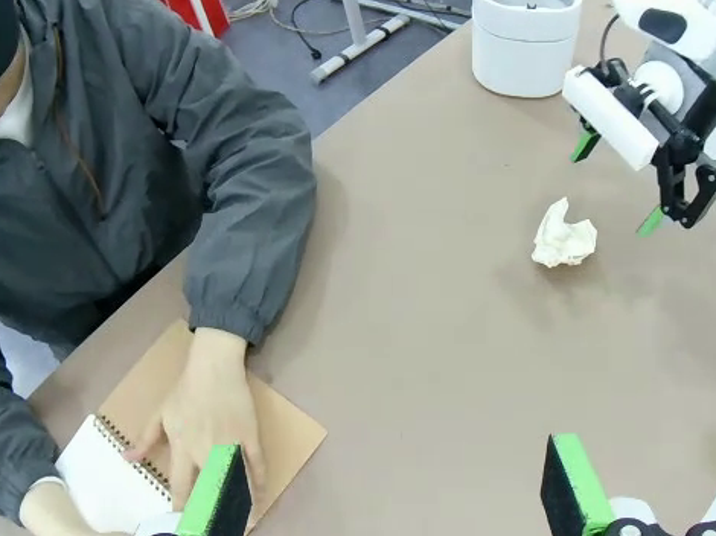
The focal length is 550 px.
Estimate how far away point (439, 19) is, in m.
2.162
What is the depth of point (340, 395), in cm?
51.0
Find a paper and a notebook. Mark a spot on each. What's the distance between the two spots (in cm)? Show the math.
Paper: pixel (564, 235), depth ~ 53.8 cm
Notebook: pixel (276, 443), depth ~ 49.2 cm
Difference across the image ~ 34.8 cm
Depth difference = 53.8 - 49.2 = 4.6 cm
Distance = sqrt(difference across the image**2 + depth difference**2) = sqrt(34.8**2 + 4.6**2) = 35.1 cm
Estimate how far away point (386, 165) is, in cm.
63.4
